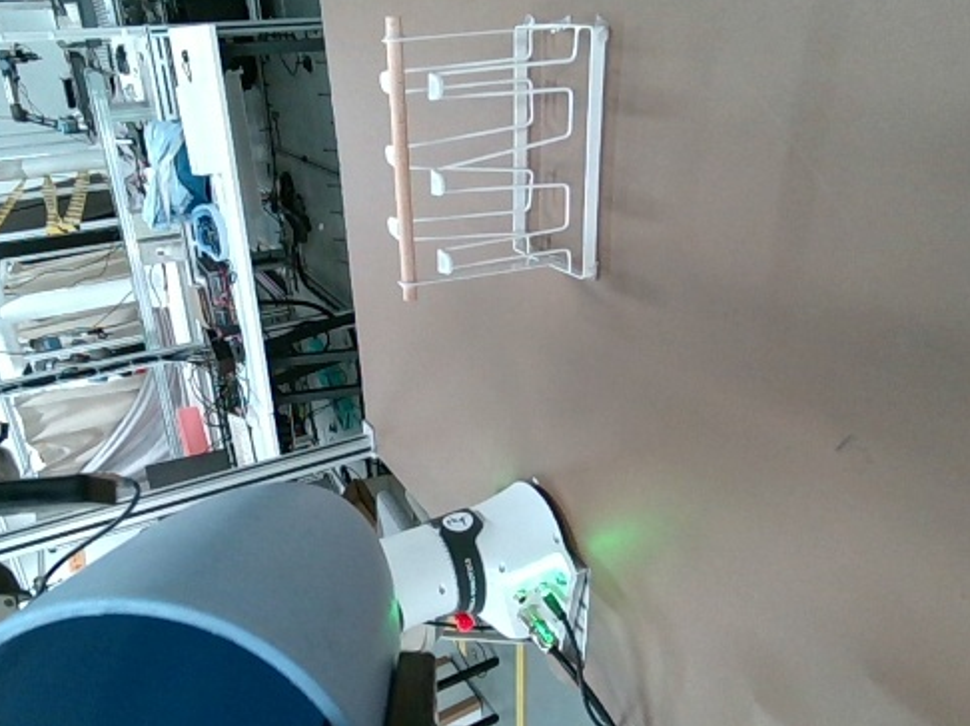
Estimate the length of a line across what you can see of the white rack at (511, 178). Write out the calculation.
True size ≈ 20.6 cm
Edges: (388, 159), (599, 159)
Size in pixels = 599 − 388 = 211 px
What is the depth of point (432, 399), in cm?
131.5
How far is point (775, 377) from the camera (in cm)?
61.2
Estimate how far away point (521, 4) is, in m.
0.803
